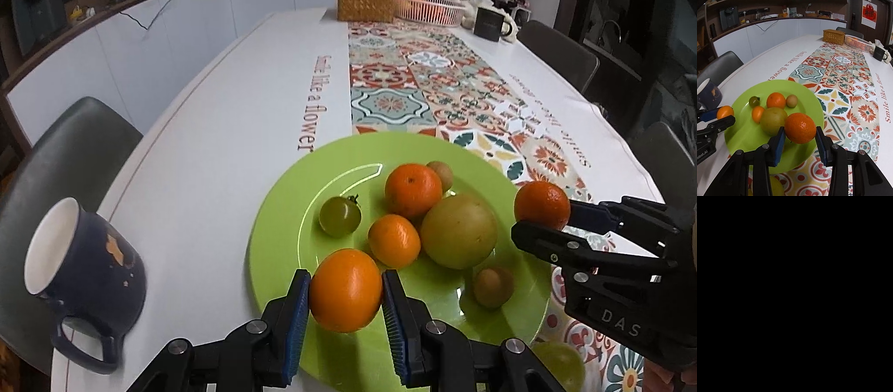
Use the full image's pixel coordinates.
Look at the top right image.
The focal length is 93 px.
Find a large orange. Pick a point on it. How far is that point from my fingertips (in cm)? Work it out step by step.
Where the fingertips would meet: at (801, 129), depth ≈ 12.9 cm
Large orange: at (800, 127), depth ≈ 9.3 cm
Forward = object depth − fingertip depth = 9.3 − 12.9 = -3.6 cm
Right of the fingertips ≈ -0.1 cm
Down from the fingertips ≈ -1.2 cm
Straight-line distance = √(forward² + right² + down²) = √((-3.6)² + (-0.1)² + (-1.2)²) = 3.8 cm
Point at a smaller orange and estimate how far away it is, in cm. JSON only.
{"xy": [725, 111], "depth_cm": 11.8}
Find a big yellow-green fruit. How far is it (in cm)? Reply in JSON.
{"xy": [772, 120], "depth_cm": 13.4}
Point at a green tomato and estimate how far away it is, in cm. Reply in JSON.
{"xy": [754, 101], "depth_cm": 18.7}
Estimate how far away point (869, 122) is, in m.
0.17
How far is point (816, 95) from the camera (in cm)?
22.7
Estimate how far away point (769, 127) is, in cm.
13.3
